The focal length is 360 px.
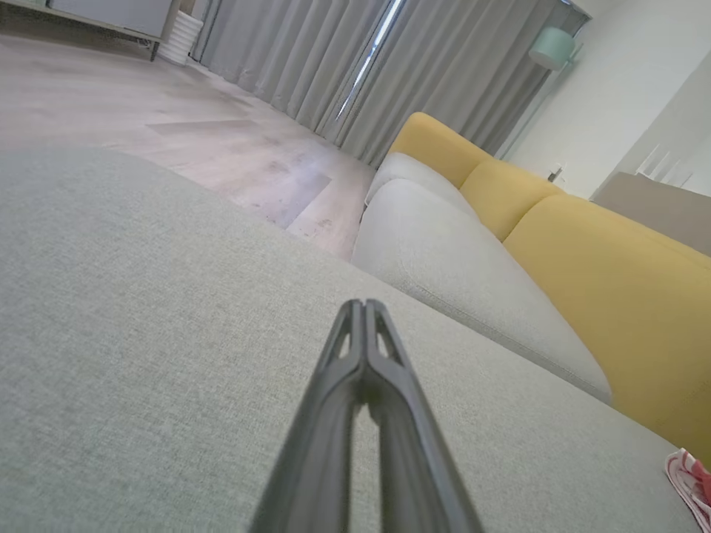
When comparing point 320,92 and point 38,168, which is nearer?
point 38,168

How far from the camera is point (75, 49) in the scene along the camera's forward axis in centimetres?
184.2

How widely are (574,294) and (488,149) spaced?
281.7cm

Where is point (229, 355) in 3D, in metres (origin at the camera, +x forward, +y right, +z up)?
(0.222, -0.078, -0.055)

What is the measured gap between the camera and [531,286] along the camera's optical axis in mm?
1000

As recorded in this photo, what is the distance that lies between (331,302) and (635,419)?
0.758 meters

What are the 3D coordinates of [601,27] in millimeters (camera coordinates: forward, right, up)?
(2731, 1891, 1840)

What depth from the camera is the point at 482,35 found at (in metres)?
3.181

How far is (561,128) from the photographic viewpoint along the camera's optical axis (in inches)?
97.46

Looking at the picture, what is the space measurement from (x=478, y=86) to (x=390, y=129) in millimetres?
868

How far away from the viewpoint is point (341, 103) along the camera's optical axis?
3.472m

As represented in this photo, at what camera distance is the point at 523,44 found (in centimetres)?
318.7

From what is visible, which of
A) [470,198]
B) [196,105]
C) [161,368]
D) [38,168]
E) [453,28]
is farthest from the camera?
[453,28]

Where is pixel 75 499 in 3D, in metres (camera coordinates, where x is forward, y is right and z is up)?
(0.131, -0.108, -0.090)

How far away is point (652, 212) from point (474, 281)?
1.131 metres

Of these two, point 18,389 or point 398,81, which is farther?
point 398,81

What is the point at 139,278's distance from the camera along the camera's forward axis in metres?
0.240

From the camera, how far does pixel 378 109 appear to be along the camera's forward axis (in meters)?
3.462

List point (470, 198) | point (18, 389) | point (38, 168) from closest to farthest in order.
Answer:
point (18, 389)
point (38, 168)
point (470, 198)

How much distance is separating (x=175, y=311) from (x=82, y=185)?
17.1 cm

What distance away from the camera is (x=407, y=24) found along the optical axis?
319.9 cm

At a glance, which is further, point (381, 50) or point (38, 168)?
point (381, 50)

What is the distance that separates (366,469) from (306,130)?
11.550 feet
